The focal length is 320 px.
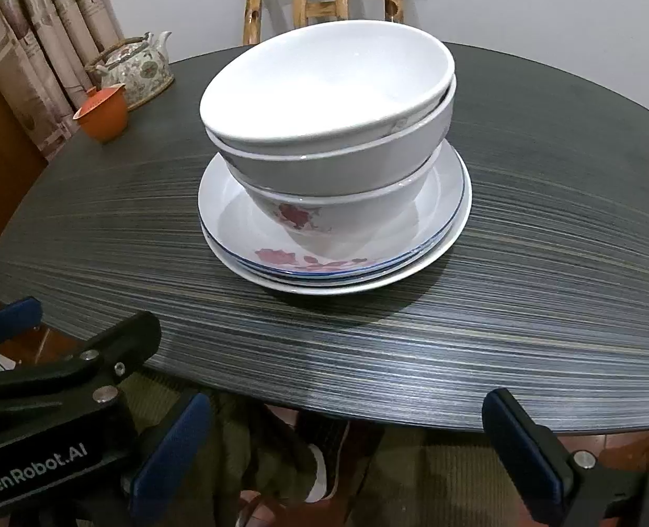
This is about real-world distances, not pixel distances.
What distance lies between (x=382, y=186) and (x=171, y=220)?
0.209 meters

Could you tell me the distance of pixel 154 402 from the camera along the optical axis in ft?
0.674

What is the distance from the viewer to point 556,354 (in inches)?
6.30

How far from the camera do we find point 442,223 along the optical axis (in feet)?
0.615

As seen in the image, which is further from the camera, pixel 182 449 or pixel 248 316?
pixel 248 316

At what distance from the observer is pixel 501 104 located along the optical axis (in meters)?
0.320

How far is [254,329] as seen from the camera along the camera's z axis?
0.197 metres

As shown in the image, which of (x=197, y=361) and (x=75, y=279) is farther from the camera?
(x=75, y=279)

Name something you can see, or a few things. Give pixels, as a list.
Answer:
- bowls (332, 121)

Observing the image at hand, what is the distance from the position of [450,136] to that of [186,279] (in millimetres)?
267

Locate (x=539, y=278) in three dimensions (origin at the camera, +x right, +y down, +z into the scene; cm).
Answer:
(15.0, 0.7, 19.0)

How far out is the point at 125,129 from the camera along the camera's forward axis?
412 mm

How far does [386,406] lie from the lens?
0.162 meters

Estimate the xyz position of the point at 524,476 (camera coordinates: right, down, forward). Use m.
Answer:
(0.058, 0.061, 0.065)

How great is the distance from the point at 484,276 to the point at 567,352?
79 millimetres

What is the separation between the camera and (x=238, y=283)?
0.218 meters

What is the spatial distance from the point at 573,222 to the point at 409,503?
259 mm

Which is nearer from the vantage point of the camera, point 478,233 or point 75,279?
point 478,233
